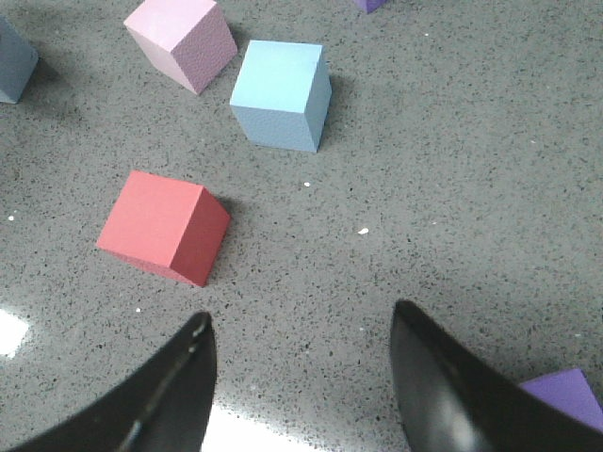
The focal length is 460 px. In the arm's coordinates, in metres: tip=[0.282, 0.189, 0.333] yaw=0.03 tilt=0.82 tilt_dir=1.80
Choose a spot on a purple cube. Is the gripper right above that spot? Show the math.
Purple cube: at (563, 390)
Where the gripper would land: (378, 401)
Error right in the picture ~ 0.098 m
Error up in the picture ~ 0.000 m
Picture right, in the arm's axes = (cos(yaw), sin(yaw)) = (cos(0.03), sin(0.03)) = (1.000, 0.030)
Picture up, in the arm's axes = (-sin(yaw), cos(yaw)) = (-0.030, 1.000)
Move = error right * picture right + error up * picture up = 0.098 * (1.000, 0.030) + 0.000 * (-0.030, 1.000) = (0.098, 0.003) m
New position = tip + move = (0.282, 0.189) + (0.098, 0.003) = (0.380, 0.192) m
Distance to move = sqrt(0.098**2 + 0.003**2) = 0.098 m
Lined up (within 0.02 m)? 0.098 >= 0.02, so no
